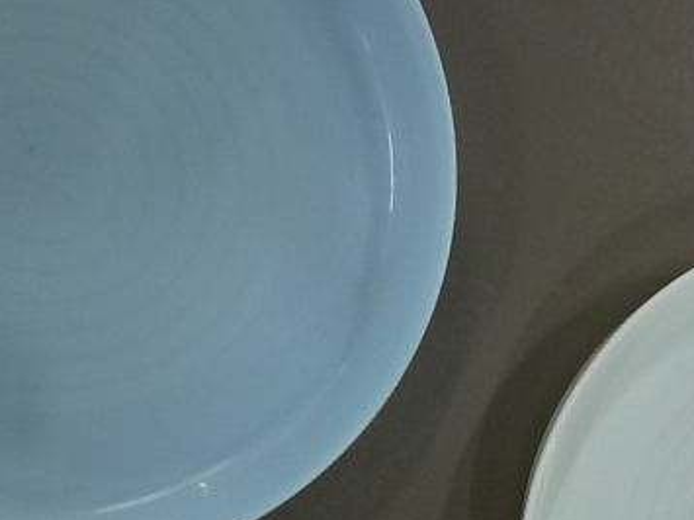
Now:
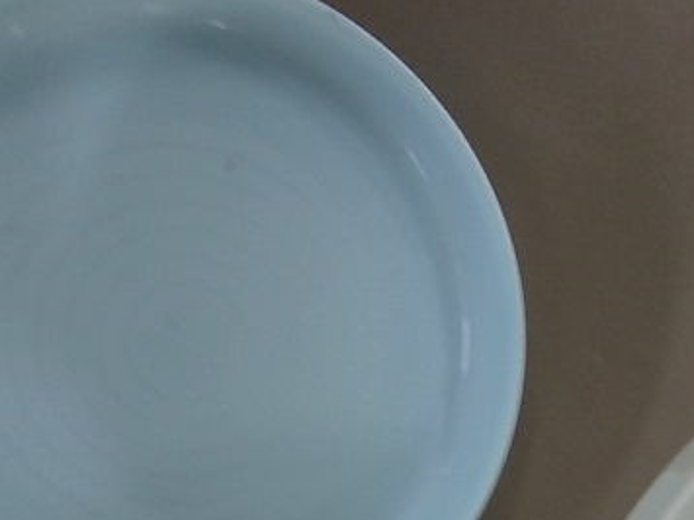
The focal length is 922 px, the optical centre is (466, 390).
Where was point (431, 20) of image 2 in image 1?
out of view
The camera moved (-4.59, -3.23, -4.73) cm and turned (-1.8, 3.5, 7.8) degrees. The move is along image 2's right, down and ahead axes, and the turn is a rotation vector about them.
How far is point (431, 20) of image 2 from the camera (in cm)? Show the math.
Match in image 1: out of view, so can't triangulate
Depth: about 26.6 cm
